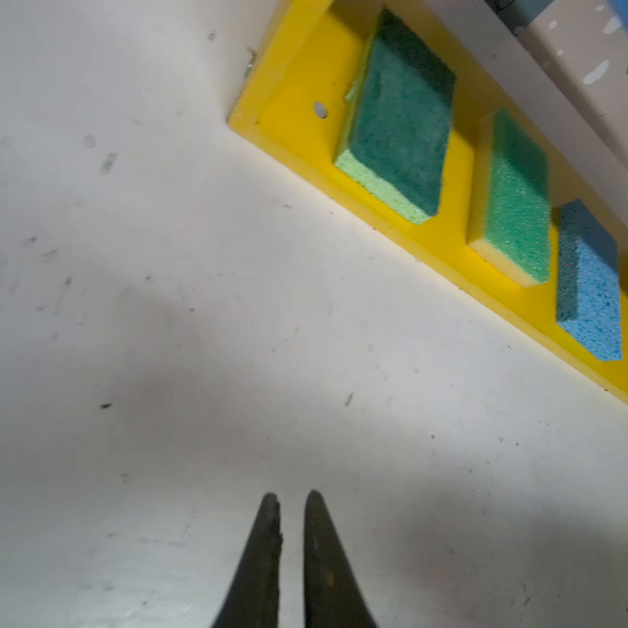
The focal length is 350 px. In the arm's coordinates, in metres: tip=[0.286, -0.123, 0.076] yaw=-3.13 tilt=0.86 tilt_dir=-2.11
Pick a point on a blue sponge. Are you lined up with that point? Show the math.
Blue sponge: at (587, 245)
Where the gripper would land, going straight down: (210, 466)
Gap right in the picture ≈ 0.328 m
Gap up in the picture ≈ 0.148 m
Picture right, in the arm's axes = (cos(yaw), sin(yaw)) = (cos(-3.13), sin(-3.13)) = (-1.000, -0.012)
Picture up, in the arm's axes = (-sin(yaw), cos(yaw)) = (0.012, -1.000)
Move = gap right × picture right + gap up × picture up = 0.328 × (-1.000, -0.012) + 0.148 × (0.012, -1.000) = (-0.326, -0.152) m
Goal = tip + move = (0.286, -0.123) + (-0.326, -0.152) = (-0.040, -0.275) m
Length of the move = √((-0.326)² + (-0.152)²) = 0.360 m
Lined up (within 0.02 m)? 0.360 ≥ 0.02, so no
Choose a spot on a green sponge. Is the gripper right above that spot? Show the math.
Green sponge: at (395, 134)
Where the gripper would land, going straight down: (210, 466)
Gap right in the picture ≈ 0.090 m
Gap up in the picture ≈ 0.165 m
Picture right, in the arm's axes = (cos(yaw), sin(yaw)) = (cos(-3.13), sin(-3.13)) = (-1.000, -0.012)
Picture up, in the arm's axes = (-sin(yaw), cos(yaw)) = (0.012, -1.000)
Move = gap right × picture right + gap up × picture up = 0.090 × (-1.000, -0.012) + 0.165 × (0.012, -1.000) = (-0.088, -0.166) m
Goal = tip + move = (0.286, -0.123) + (-0.088, -0.166) = (0.198, -0.289) m
Length of the move = √((-0.088)² + (-0.166)²) = 0.188 m
Lined up (within 0.02 m)? 0.188 ≥ 0.02, so no
